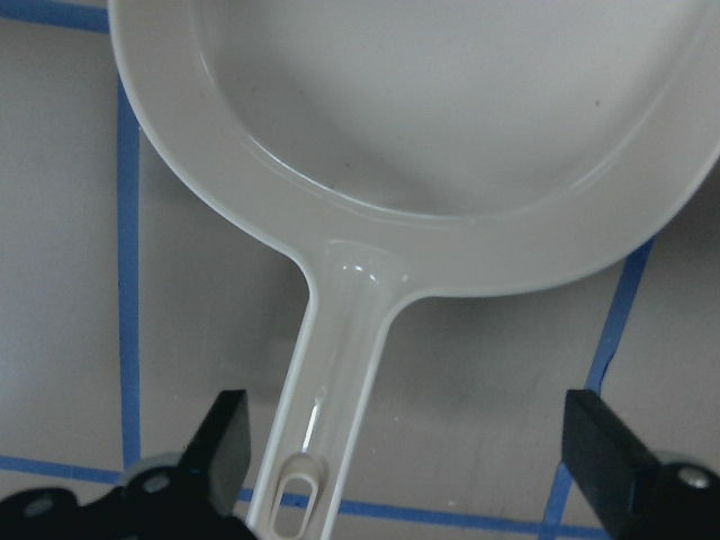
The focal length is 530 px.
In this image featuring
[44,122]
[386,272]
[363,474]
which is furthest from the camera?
[363,474]

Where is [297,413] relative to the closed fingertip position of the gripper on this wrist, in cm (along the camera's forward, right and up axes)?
(3.4, -3.8, -1.4)

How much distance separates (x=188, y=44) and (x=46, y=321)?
6.06 inches

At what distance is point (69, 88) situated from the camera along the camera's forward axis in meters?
0.226

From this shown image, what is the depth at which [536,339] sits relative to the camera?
26.1 centimetres

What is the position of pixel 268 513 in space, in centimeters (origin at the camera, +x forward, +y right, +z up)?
(19.3, -3.7, -9.0)

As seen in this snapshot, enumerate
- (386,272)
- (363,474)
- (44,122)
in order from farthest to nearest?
(363,474) → (44,122) → (386,272)

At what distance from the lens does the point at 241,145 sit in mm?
230

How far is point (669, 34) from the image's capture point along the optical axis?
0.701ft

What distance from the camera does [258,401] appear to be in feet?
0.901

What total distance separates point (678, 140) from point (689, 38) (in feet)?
0.137

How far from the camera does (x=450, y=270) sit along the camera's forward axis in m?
0.215

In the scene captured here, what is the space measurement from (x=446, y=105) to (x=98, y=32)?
14.9 cm

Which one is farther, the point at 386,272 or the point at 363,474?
the point at 363,474

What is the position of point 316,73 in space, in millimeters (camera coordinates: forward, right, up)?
(221, -22, 82)

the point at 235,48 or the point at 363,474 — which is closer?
the point at 235,48

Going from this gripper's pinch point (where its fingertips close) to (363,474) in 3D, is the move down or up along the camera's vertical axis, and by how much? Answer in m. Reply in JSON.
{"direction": "down", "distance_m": 0.074}

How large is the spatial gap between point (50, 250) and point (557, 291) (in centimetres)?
24.3

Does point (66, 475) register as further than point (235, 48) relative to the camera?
Yes

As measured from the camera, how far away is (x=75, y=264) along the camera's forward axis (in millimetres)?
252

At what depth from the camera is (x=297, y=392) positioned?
7.60 inches

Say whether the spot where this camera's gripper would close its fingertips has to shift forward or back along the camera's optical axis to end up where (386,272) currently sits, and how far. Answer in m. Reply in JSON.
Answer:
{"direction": "forward", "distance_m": 0.050}

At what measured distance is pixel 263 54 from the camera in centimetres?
21.9

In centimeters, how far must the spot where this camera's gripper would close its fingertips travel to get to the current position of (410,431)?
13.0

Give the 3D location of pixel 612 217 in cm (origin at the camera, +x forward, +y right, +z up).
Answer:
(22.4, 10.4, 2.2)

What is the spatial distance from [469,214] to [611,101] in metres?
0.075

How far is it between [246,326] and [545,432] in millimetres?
165
